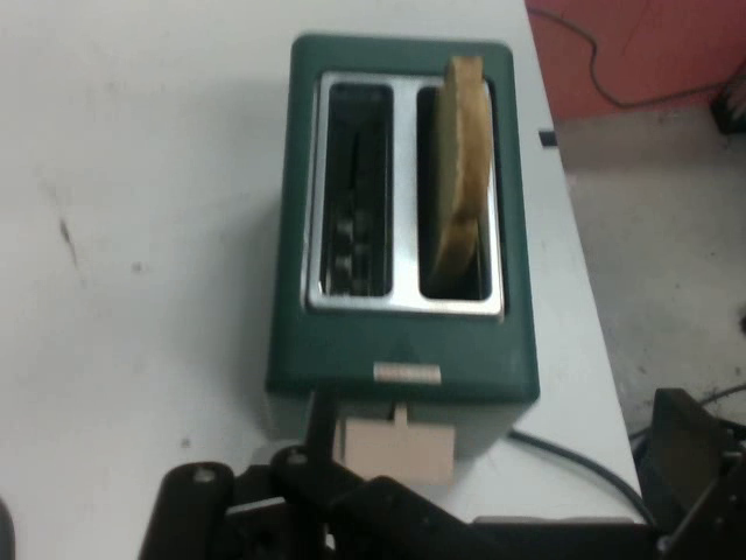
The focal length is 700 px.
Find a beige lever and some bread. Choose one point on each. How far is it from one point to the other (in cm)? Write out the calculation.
Beige lever: at (398, 449), depth ≈ 32.1 cm
Bread: at (464, 163), depth ≈ 31.1 cm
Gap in the image plane ≈ 13.2 cm
Depth gap = 32.1 − 31.1 = 1.0 cm
Total distance = √(gap in the image plane² + depth gap²) = √(13.2² + 1.0²) = 13.2 cm
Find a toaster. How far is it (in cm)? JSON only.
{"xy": [402, 338], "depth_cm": 32.4}
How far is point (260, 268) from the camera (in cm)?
51.6
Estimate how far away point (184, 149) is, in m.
0.558
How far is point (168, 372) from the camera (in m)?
0.478
